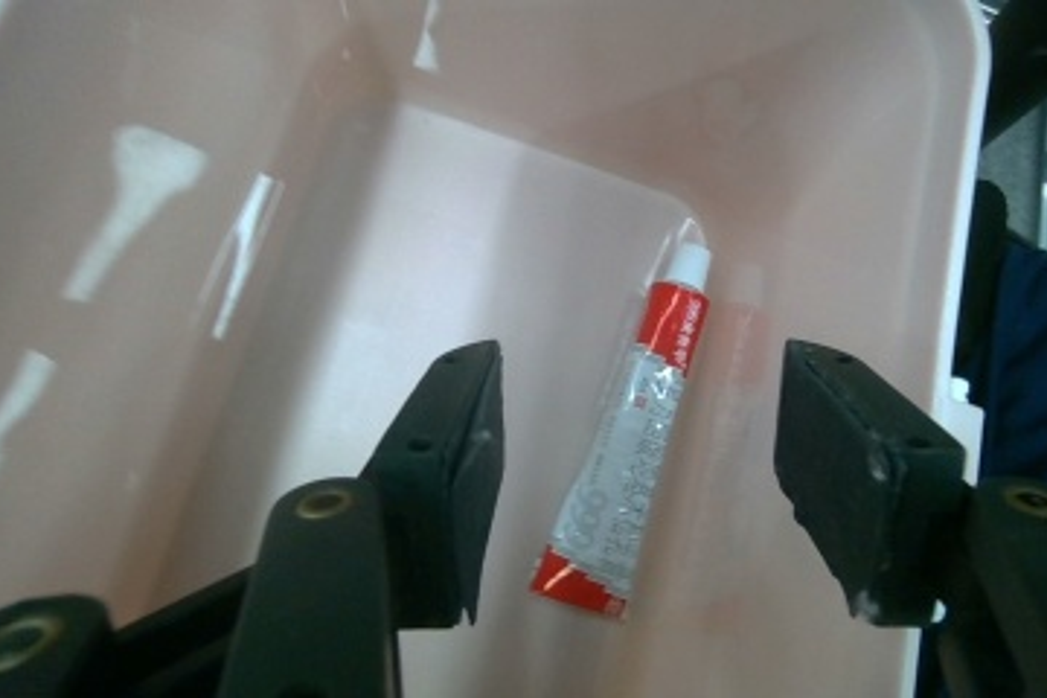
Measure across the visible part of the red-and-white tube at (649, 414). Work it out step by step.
True size ≈ 12.1 cm
Edge pixels: (573, 605), (706, 273)
Apparent size = √((706 - 573)² + (605 - 273)²) = 358 px
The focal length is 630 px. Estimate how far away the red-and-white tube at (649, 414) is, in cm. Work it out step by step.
Depth = focal length · true size / apparent size = 630 · 12.1 / 358 = 21.3 cm
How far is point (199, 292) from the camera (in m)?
0.184
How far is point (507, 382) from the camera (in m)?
0.218
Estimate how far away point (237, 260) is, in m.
0.197
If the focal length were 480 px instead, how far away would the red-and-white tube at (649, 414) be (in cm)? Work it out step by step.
Depth = focal length · true size / apparent size = 480 · 12.1 / 358 = 16.2 cm
